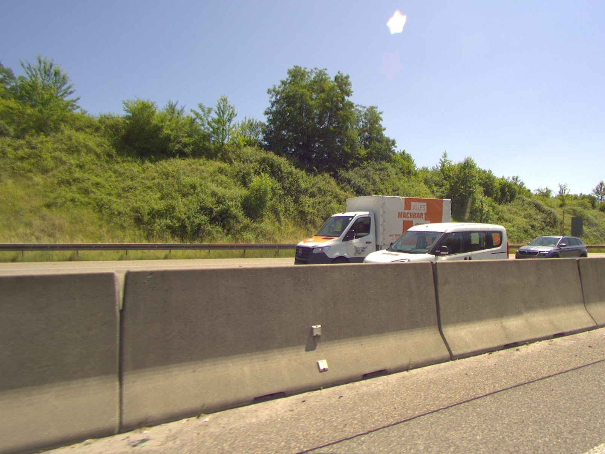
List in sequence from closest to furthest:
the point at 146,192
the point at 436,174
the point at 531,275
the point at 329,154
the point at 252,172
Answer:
the point at 531,275 → the point at 146,192 → the point at 252,172 → the point at 329,154 → the point at 436,174

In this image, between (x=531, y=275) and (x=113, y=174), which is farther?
(x=113, y=174)

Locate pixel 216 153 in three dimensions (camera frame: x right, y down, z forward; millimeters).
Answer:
(-7526, -6283, 33553)

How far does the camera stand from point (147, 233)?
74.5 feet

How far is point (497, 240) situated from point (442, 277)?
6.30 m

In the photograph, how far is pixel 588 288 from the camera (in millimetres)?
6299

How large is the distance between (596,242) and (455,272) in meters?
45.5

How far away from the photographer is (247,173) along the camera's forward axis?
30.9 m

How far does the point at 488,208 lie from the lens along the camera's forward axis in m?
41.1

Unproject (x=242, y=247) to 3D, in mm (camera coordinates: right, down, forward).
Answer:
(-3371, 1152, 21292)

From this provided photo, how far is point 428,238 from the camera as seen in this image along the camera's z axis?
10.7 meters

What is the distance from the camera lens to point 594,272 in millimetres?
6490

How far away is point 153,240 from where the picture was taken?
1905 centimetres

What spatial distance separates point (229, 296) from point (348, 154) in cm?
3551

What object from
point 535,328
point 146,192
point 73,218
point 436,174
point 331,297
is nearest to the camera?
point 331,297

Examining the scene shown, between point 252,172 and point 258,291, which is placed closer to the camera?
point 258,291

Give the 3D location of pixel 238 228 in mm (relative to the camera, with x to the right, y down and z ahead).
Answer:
(-4302, 103, 25312)

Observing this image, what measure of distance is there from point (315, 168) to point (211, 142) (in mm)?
10184

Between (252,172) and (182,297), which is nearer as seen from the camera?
(182,297)

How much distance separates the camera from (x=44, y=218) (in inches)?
830

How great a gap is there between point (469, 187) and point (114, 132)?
1349 inches

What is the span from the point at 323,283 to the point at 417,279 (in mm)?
1335

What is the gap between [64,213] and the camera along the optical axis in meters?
22.3
